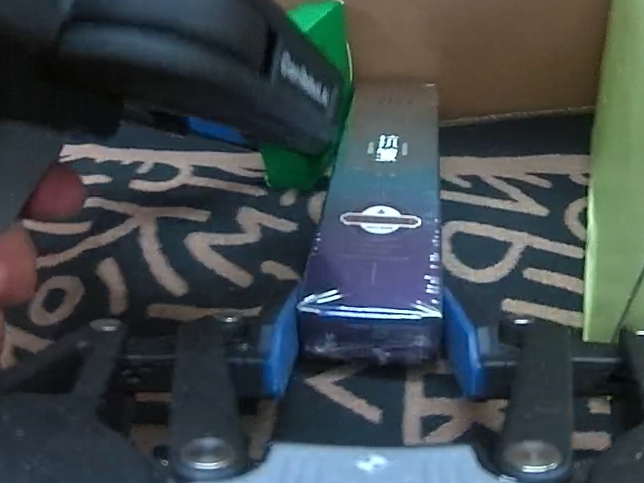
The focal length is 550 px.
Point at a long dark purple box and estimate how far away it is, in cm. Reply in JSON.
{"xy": [370, 300], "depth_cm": 12.9}
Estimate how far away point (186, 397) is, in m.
0.069
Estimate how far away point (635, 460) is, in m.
0.053
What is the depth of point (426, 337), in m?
0.128
